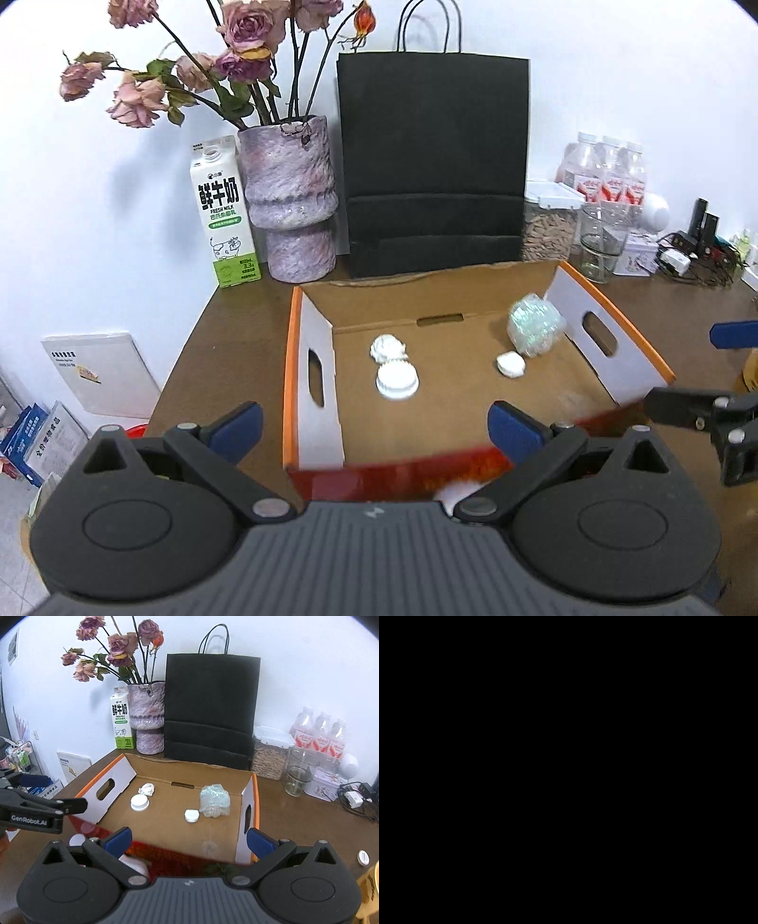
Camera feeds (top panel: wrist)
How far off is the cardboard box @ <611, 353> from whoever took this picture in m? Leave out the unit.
0.317

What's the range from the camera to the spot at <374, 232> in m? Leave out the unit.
0.490

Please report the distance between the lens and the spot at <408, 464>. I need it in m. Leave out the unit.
0.205

